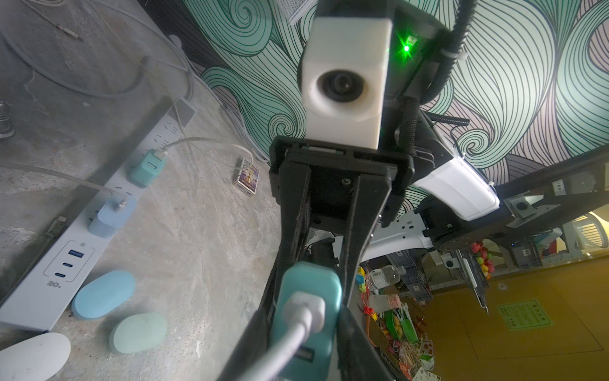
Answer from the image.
In this picture, how far from the camera is the block at (286, 294)? In inches, please.
Answer:
3.6 inches
what is distance between the white power strip at (66, 263) and the teal adapter at (147, 170)
In inches, please.
Answer:
5.2 inches
Camera distance of the spot at pixel (245, 291)? In inches, please.
Answer:
17.4 inches
When you look at this photo, can you tell me which of the two, the spot at pixel (491, 85) or the spot at pixel (199, 324), is positioned farther away from the camera that took it?
Answer:
the spot at pixel (491, 85)
Order the blue adapter at (112, 217) and the spot at pixel (469, 53) by distance to the camera: which is closest?
Answer:
the blue adapter at (112, 217)
Tell me the distance between the blue adapter at (112, 217) and the block at (286, 294). In inches, please.
Answer:
10.6 inches
What distance separates the spot at pixel (469, 53) from the spot at pixel (64, 142)? In inches, please.
Answer:
32.9 inches
